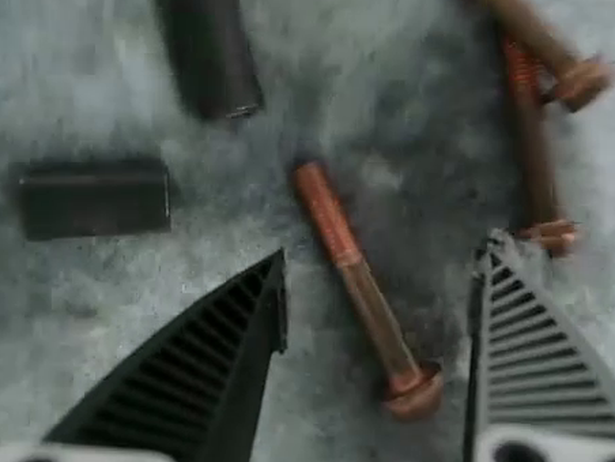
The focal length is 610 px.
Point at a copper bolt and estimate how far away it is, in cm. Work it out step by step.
Location: (354, 281)
Edges: (318, 163), (424, 413)
Size in pixels = sqrt((424 - 318)^2 + (413 - 163)^2) = 272 px
Physical size: about 7.7 cm
Distance = focal length * physical size / size in pixels = 610 * 7.7 / 272 = 17.3 cm
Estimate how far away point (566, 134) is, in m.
0.207
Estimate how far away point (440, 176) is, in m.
0.196
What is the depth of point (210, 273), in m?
0.177
